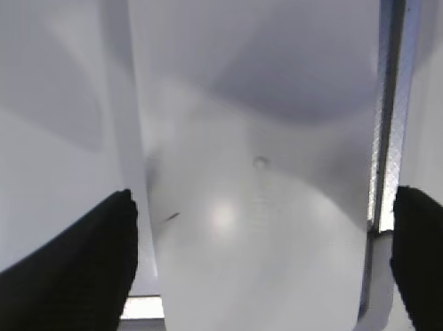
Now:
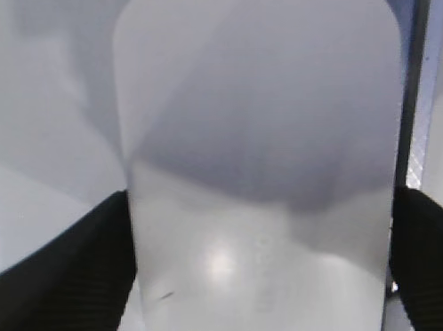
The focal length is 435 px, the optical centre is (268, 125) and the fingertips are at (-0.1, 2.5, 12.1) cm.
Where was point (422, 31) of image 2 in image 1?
out of view
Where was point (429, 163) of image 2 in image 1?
[410, 128]
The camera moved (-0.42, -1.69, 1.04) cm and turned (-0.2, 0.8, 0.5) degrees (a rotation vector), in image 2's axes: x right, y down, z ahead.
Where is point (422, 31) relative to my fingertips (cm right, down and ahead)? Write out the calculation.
Match in image 1: out of view, so can't triangulate
Estimated depth: about 12.5 cm
Right of the camera = (x - centre x) * depth / focal length = (422 - 268) * 12.5 / 435 = 4.4 cm
Down from the camera = (y - centre y) * depth / focal length = (31 - 125) * 12.5 / 435 = -2.7 cm
From the fingertips = (right, down, depth) - fingertips = (4.4, -2.7, 12.5) - (-0.1, 2.5, 12.1) = (4.5, -5.2, 0.4) cm
Between the fingers? no
